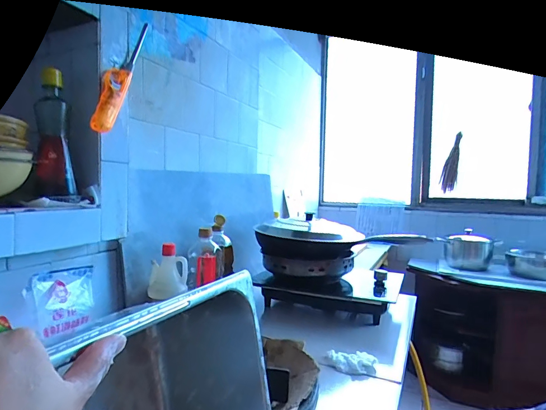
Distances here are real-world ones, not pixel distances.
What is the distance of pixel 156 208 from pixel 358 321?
63.7 centimetres

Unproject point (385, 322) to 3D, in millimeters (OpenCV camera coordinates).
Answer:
(370, 386, 1159)

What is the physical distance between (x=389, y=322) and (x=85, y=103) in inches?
41.83

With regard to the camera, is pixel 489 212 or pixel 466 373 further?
pixel 489 212

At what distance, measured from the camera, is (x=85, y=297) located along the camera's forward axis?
2.144ft

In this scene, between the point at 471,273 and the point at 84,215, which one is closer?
the point at 84,215

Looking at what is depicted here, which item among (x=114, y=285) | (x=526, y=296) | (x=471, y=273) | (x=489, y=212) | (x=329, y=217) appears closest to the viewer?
(x=114, y=285)

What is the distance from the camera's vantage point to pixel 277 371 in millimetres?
622

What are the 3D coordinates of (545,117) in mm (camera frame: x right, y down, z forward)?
(1470, -473, 1906)

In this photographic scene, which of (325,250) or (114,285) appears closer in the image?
(114,285)

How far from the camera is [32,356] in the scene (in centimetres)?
17.8

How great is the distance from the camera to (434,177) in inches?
81.87

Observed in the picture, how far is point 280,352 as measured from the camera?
74.0cm

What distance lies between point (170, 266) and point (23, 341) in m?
0.640

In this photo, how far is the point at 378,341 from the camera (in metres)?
1.196

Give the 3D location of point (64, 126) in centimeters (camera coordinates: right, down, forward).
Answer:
(-36.7, -13.7, 62.0)

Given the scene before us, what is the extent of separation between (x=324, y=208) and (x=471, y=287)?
102.0 centimetres

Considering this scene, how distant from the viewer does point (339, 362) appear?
71.5 centimetres

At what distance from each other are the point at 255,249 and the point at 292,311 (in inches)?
12.23

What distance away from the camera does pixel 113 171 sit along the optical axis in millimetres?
677

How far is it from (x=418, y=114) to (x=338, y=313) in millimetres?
1112

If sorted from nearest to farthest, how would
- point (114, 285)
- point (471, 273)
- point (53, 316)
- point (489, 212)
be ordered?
point (53, 316) → point (114, 285) → point (471, 273) → point (489, 212)

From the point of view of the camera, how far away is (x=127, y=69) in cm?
69.8
